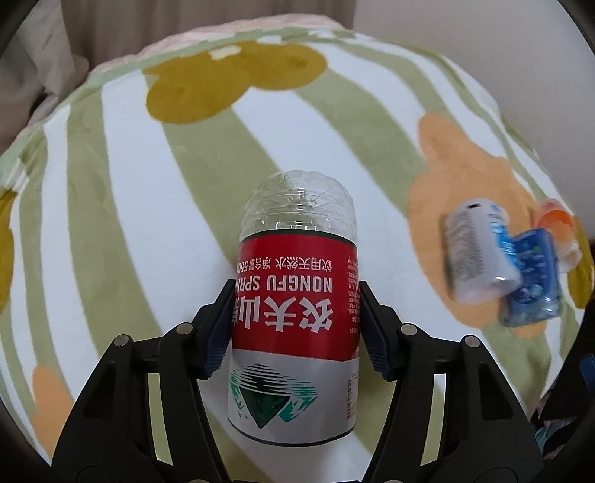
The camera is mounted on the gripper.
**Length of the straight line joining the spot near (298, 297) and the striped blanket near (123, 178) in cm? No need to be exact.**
Approx. 16 cm.

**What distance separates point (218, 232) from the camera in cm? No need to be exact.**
Approx. 14 cm.

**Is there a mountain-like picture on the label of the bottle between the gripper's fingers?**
Yes, there is.

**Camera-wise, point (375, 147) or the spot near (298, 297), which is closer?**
The spot near (298, 297).

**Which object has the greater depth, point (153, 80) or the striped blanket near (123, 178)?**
Point (153, 80).

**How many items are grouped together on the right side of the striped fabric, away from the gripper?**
There are three items grouped there.

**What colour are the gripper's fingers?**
Black

